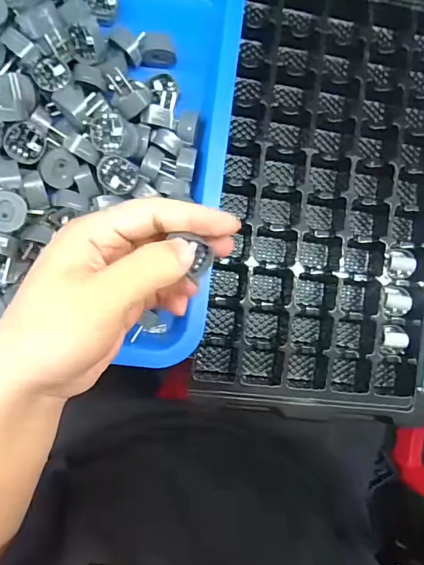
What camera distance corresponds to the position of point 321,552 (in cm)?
29.9

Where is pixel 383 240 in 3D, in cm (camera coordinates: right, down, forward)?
(14.3, -3.5, 34.1)

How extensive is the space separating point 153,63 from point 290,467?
14.50 inches

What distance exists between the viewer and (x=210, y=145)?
325 mm

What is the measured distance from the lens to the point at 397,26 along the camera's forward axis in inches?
14.08

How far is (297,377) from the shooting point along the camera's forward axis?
0.359 metres

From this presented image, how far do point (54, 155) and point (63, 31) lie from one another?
0.289 feet

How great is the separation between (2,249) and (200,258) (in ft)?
0.459

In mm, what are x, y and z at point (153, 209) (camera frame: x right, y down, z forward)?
(-31, -40, 228)

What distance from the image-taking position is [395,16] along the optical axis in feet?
1.164

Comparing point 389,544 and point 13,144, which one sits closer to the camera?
point 13,144

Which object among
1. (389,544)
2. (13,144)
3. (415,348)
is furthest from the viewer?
(389,544)

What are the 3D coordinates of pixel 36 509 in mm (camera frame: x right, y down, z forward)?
(-141, 182, 329)

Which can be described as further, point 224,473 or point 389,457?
point 389,457

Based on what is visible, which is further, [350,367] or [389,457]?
[389,457]

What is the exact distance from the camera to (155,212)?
0.228 metres

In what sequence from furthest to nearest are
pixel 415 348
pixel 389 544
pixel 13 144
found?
pixel 389 544, pixel 415 348, pixel 13 144

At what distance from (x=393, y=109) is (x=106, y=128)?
0.236 m

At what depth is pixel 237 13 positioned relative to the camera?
325 mm

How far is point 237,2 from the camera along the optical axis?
12.82 inches

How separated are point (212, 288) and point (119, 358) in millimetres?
97

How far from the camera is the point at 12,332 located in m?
0.211

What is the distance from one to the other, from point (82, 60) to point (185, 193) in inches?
4.87
